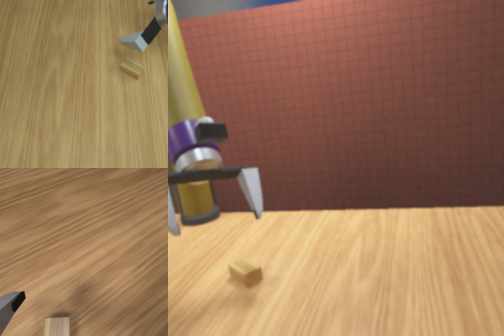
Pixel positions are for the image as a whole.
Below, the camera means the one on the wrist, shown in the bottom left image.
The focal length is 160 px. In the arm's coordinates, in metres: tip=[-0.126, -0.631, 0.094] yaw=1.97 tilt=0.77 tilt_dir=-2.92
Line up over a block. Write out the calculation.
Block: at (56, 333)
Going straight down, the gripper lands at: (87, 308)
Error right in the image: about -0.036 m
Error up in the image: about -0.029 m
Image right, in the arm's axes = (cos(yaw), sin(yaw)) = (cos(1.97), sin(1.97)) = (-0.389, 0.921)
Image up, in the arm's axes = (-sin(yaw), cos(yaw)) = (-0.921, -0.389)
Move = error right * image right + error up * image up = -0.036 * (-0.389, 0.921) + (-0.029) * (-0.921, -0.389) = (0.041, -0.022) m
Target = tip + move = (-0.126, -0.631) + (0.041, -0.022) = (-0.085, -0.653) m
Distance to move = sqrt(0.041^2 + (-0.022)^2) = 0.047 m
Lined up before the move (within 0.02 m)? 0.047 >= 0.02, so no
